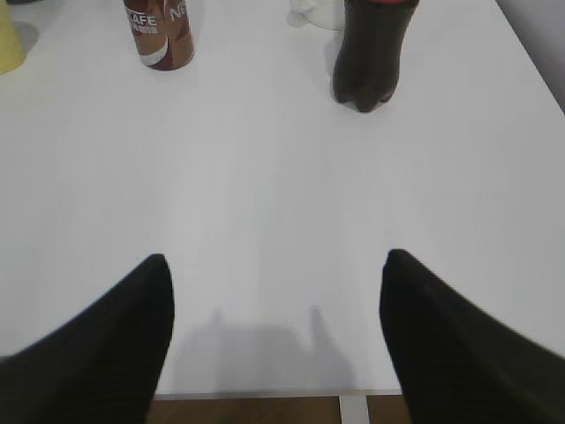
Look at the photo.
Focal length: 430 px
[INFO] the surface at (243,68) depth beyond the surface at (226,361): 17 cm
[INFO] distance camera to the surface at (219,366): 27 cm
[INFO] depth of the surface at (288,293): 30 cm
[INFO] distant one of the surface at (453,76), the surface at (395,70): The surface at (453,76)
[INFO] the surface at (304,73) distance to camera: 44 cm
[INFO] the surface at (304,73)–the surface at (395,70) distance: 10 cm
